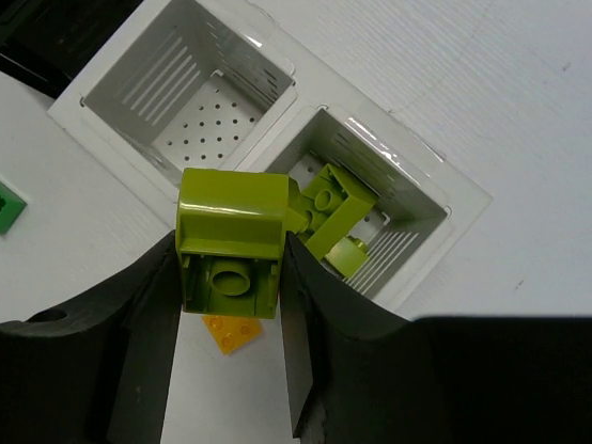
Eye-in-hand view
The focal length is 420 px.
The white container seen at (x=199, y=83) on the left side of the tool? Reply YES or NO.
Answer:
YES
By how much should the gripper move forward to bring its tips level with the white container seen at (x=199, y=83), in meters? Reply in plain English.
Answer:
Moving straight along its axis, the tool tip reaches the level of the white container seen at (x=199, y=83) after 0.170 m.
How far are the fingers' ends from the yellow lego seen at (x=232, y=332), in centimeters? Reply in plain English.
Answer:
The yellow lego seen at (x=232, y=332) is located 17.0 cm from the end effector's fingertips.
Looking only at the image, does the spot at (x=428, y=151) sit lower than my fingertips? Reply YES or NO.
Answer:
NO.
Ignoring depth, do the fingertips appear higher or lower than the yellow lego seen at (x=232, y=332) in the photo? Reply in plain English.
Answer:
In the photo, the fingertips appear higher than the yellow lego seen at (x=232, y=332).
